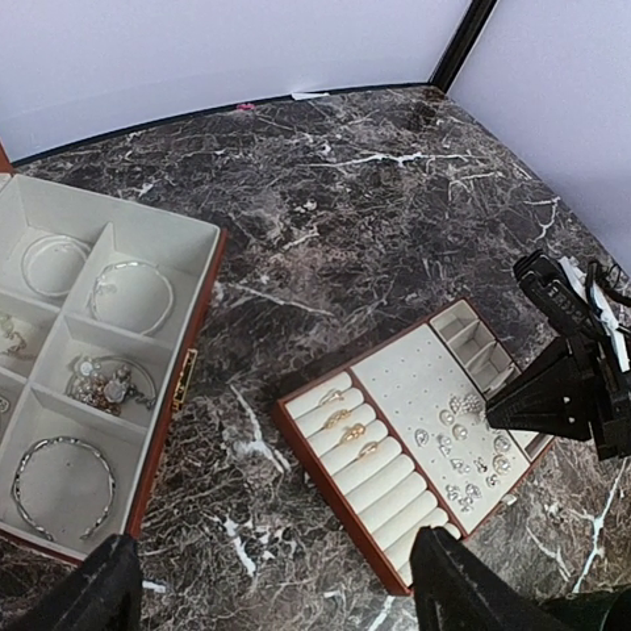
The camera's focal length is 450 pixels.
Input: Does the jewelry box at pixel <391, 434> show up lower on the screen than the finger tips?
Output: No
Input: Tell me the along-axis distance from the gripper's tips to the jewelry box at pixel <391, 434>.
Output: 7 in
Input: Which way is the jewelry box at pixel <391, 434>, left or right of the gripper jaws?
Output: Right
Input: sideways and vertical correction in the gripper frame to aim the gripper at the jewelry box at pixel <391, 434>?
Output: 3 in to the right, 4 in down
